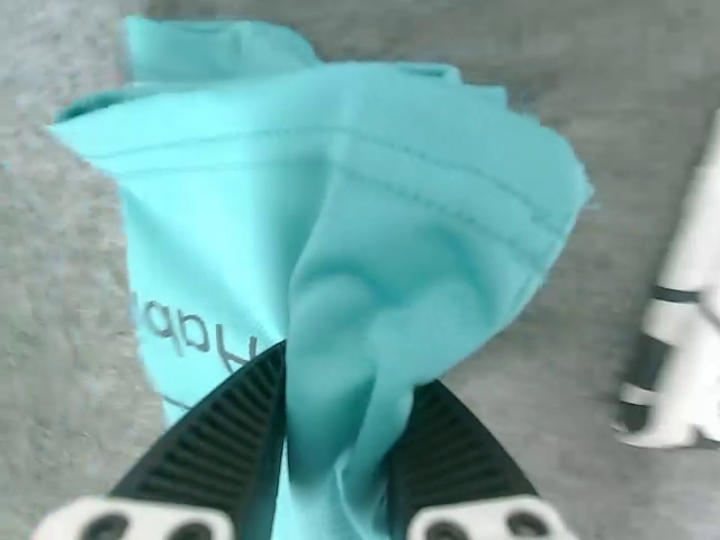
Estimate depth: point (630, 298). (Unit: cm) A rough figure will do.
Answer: 18 cm.
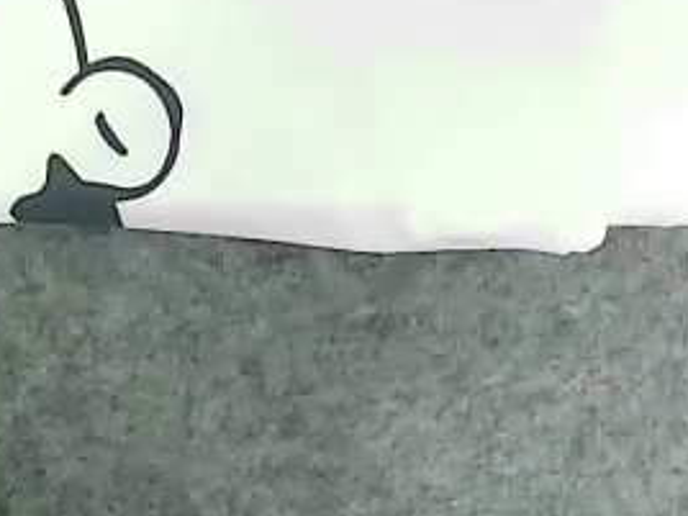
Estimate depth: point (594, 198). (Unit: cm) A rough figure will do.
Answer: 24 cm.
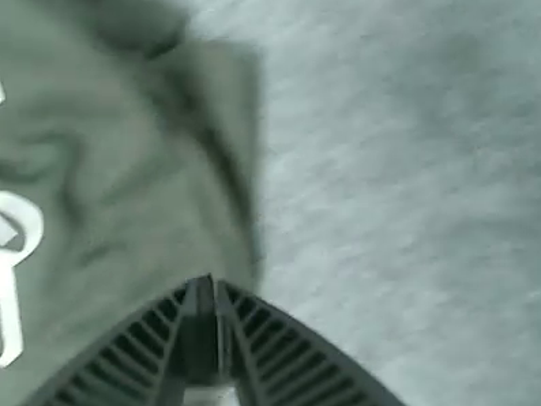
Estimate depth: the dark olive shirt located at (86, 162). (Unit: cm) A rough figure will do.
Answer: 24 cm.
